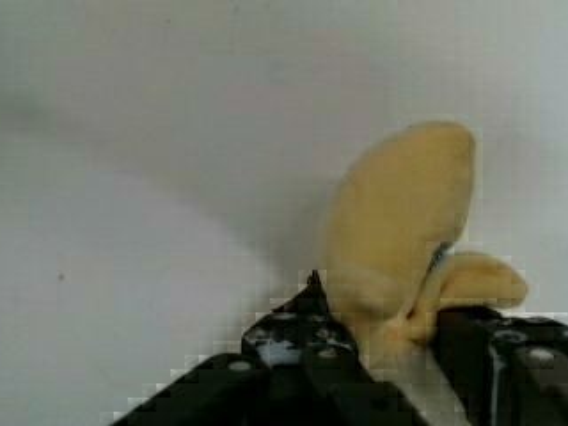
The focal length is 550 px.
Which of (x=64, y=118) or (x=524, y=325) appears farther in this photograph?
(x=64, y=118)

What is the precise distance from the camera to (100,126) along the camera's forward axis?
0.614ft

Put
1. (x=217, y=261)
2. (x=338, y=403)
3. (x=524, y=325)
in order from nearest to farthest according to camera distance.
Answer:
(x=338, y=403)
(x=524, y=325)
(x=217, y=261)

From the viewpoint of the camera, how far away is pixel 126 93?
7.39 inches

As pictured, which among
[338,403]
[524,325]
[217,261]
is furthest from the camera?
[217,261]

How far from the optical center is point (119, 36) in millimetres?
188

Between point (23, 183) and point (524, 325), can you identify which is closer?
point (524, 325)

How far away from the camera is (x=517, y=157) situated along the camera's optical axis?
188 millimetres

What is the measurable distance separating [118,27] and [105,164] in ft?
0.16

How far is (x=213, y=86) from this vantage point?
0.618 ft

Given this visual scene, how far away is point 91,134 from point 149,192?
1.13 inches

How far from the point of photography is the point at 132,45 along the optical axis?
188 mm

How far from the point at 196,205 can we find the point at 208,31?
0.199 feet

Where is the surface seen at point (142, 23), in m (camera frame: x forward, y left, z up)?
(0.189, 0.049, 0.066)

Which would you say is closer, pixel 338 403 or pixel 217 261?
pixel 338 403

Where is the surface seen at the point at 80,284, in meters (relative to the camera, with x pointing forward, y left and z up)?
(0.185, 0.069, -0.024)

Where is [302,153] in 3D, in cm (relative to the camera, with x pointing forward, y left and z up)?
(18.8, -0.6, 2.0)

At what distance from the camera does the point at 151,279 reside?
18.5cm

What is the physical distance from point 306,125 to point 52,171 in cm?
8.8

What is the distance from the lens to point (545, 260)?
18.6cm

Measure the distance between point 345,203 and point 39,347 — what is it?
11.3 cm

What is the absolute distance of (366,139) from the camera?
0.617 feet

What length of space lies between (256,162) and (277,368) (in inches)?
3.44
